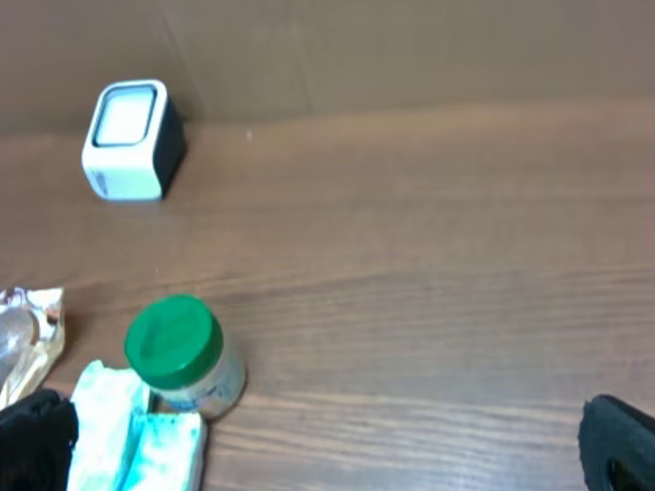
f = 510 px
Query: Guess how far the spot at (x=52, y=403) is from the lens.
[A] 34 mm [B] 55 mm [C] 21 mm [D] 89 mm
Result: D
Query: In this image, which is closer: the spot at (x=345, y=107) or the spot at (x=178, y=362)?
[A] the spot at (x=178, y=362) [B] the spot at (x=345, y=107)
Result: A
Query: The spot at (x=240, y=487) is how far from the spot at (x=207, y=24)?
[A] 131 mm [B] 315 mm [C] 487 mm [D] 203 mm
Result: C
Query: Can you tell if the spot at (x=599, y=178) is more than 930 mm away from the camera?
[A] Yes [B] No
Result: B
